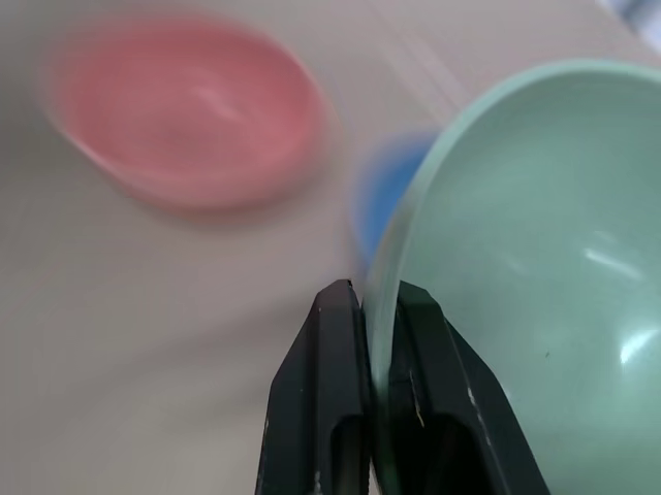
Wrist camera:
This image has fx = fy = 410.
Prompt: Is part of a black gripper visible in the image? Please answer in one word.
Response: Yes

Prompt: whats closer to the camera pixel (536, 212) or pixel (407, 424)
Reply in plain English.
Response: Pixel (407, 424) is the nearer one.

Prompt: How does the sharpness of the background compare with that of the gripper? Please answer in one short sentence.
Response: The background is blurred, whereas the gripper is considerably sharper.

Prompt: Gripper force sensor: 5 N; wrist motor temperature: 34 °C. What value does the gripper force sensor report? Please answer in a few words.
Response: 5 N

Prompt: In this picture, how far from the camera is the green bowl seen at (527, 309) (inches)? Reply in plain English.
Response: It's about 5 in away.

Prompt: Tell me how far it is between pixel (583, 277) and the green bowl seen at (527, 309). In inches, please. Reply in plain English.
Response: roughly 1 in

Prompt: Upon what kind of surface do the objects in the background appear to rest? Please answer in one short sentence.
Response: They appear to rest on a plain, light beige surface.

